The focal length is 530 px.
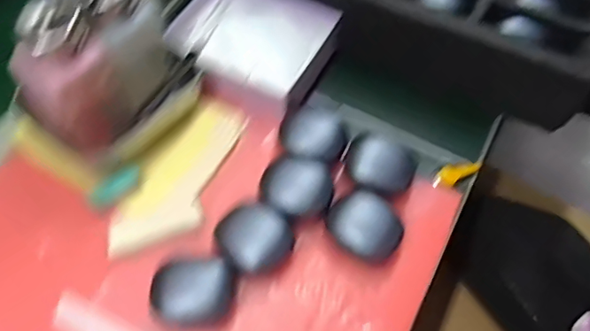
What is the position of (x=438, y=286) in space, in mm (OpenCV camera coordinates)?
(169, 142, 623)

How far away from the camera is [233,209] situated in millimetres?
403

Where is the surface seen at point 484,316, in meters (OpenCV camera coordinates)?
(0.218, 0.174, 0.613)

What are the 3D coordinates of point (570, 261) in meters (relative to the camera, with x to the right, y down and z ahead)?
(0.299, 0.104, 0.576)

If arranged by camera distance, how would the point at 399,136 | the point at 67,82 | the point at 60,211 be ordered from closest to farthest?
1. the point at 67,82
2. the point at 60,211
3. the point at 399,136

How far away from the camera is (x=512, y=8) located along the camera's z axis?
1.561 ft

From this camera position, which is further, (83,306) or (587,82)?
(587,82)

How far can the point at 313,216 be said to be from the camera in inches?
15.90

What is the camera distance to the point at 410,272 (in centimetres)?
41.0

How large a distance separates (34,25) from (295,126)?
209 millimetres

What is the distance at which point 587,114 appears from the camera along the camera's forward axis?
2.899 feet

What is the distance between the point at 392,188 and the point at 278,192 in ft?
0.292

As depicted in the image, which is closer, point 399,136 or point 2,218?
point 2,218

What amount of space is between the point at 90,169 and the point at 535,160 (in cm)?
79.5

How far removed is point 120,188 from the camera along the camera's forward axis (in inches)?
16.27

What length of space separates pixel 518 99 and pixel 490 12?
0.269 feet

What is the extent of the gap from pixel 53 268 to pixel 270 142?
19.1 cm

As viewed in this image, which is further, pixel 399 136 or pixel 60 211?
pixel 399 136

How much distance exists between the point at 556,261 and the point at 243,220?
37.2 cm

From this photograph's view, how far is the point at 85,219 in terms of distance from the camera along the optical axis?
1.322 feet

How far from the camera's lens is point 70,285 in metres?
0.381

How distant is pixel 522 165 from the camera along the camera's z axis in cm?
95.4

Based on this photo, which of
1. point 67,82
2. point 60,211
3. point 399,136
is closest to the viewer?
point 67,82
